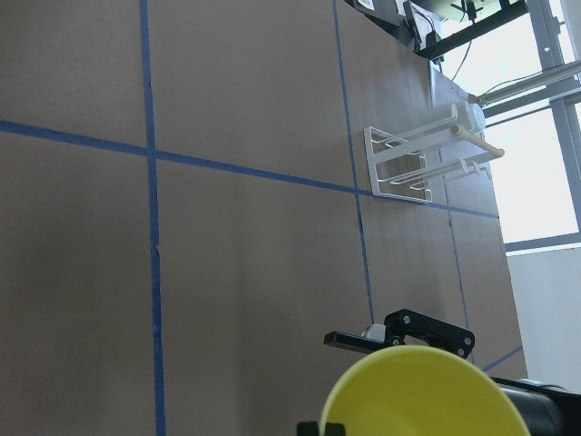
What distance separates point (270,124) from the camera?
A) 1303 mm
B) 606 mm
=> B
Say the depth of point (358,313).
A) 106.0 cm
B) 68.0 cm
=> B
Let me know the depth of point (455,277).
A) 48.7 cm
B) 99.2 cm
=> B
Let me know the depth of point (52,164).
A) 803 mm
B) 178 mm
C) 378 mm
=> C
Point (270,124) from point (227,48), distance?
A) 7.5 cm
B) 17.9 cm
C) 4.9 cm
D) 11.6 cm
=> D
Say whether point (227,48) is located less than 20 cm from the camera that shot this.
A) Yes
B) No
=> B
